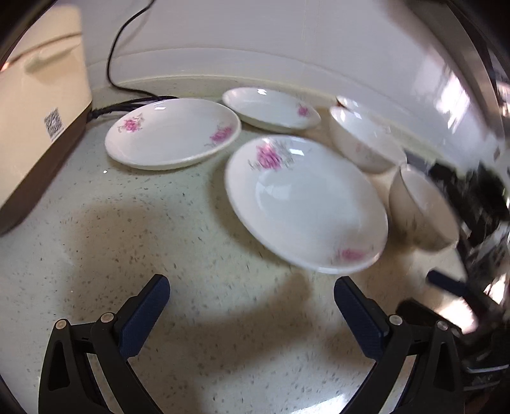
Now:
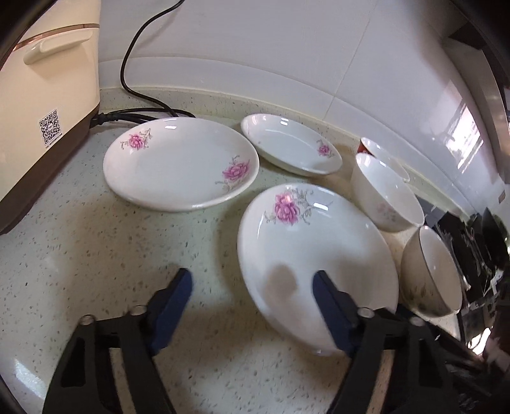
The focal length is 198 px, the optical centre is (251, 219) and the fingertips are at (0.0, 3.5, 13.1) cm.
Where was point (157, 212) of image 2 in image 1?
[156, 173]
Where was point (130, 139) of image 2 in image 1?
[126, 124]
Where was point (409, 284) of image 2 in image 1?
[400, 221]
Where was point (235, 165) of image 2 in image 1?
[220, 130]
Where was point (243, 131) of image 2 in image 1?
[225, 103]
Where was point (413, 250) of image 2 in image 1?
[397, 188]
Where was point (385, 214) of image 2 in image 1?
[362, 153]
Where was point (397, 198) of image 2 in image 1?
[378, 144]
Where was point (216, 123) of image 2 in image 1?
[198, 99]
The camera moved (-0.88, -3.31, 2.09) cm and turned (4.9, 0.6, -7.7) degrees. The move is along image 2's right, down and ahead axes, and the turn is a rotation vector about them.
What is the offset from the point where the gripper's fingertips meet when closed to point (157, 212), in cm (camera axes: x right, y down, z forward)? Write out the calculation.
In image 1: (156, 173)
Lens distortion: too large to triangulate
Depth ≈ 14.8 cm
Right of the camera ≈ -7.6 cm
Down from the camera ≈ -0.5 cm
Offset = (right, down, depth) - fingertips = (-7.6, -0.5, 14.8) - (0.0, 3.5, 13.1) = (-7.6, -4.0, 1.7) cm
Would closing now pinch that exact spot? no
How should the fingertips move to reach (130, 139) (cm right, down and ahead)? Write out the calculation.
In image 1: (126, 124)
Lens distortion: too large to triangulate
Depth ≈ 16.6 cm
Right of the camera ≈ -12.6 cm
Down from the camera ≈ -8.3 cm
Offset = (right, down, depth) - fingertips = (-12.6, -8.3, 16.6) - (0.0, 3.5, 13.1) = (-12.6, -11.8, 3.5) cm
Would closing now pinch that exact spot? no
